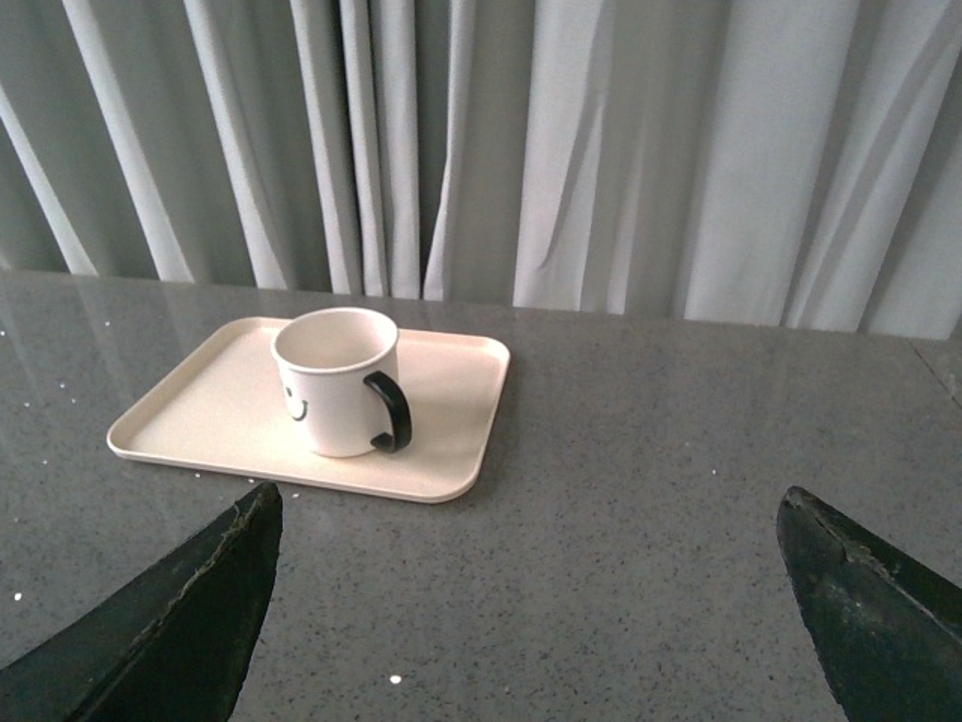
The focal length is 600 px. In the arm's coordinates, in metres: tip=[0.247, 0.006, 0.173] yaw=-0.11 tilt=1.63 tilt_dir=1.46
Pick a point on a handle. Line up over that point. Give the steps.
Handle: pixel (393, 442)
Going straight down, the gripper lands: below the picture
Error right in the picture ≈ -0.077 m
Error up in the picture ≈ 0.284 m
Picture right, in the arm's axes = (cos(yaw), sin(yaw)) = (cos(-0.11), sin(-0.11)) = (0.994, -0.110)
Picture up, in the arm's axes = (-sin(yaw), cos(yaw)) = (0.110, 0.994)
Move = error right × picture right + error up × picture up = -0.077 × (0.994, -0.110) + 0.284 × (0.110, 0.994) = (-0.045, 0.291) m
Goal = tip + move = (0.247, 0.006) + (-0.045, 0.291) = (0.202, 0.297) m
Distance to move = √((-0.045)² + 0.291²) = 0.294 m
Lined up before moving (within 0.02 m)? 0.294 ≥ 0.02, so no
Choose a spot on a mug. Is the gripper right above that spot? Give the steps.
Mug: pixel (335, 354)
Going straight down, the gripper lands: below the picture
Error right in the picture ≈ -0.132 m
Error up in the picture ≈ 0.364 m
Picture right, in the arm's axes = (cos(yaw), sin(yaw)) = (cos(-0.11), sin(-0.11)) = (0.994, -0.110)
Picture up, in the arm's axes = (-sin(yaw), cos(yaw)) = (0.110, 0.994)
Move = error right × picture right + error up × picture up = -0.132 × (0.994, -0.110) + 0.364 × (0.110, 0.994) = (-0.091, 0.376) m
Goal = tip + move = (0.247, 0.006) + (-0.091, 0.376) = (0.156, 0.382) m
Distance to move = √((-0.091)² + 0.376²) = 0.387 m
Lined up (within 0.02 m)? 0.387 ≥ 0.02, so no
